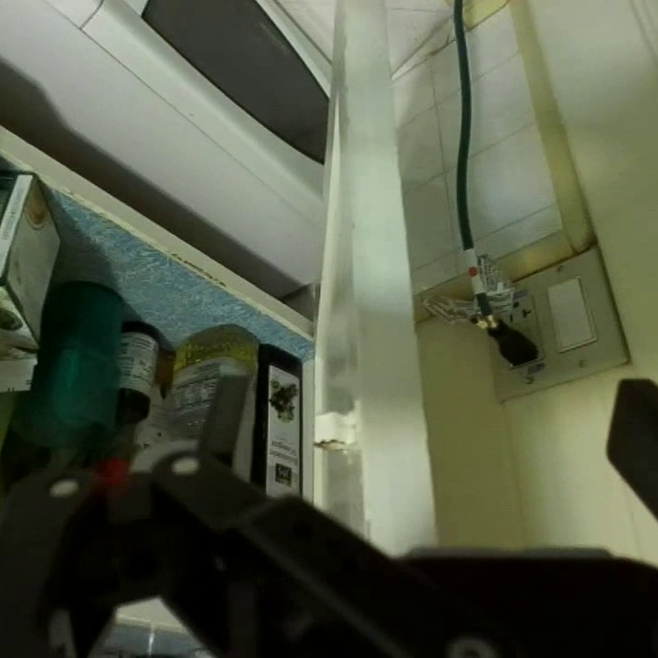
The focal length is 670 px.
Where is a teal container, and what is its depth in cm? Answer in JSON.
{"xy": [67, 409], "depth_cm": 61.1}
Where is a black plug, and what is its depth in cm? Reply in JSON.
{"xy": [518, 350], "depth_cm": 57.8}
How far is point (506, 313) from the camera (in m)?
0.616
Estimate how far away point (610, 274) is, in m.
0.565
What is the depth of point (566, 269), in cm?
60.1
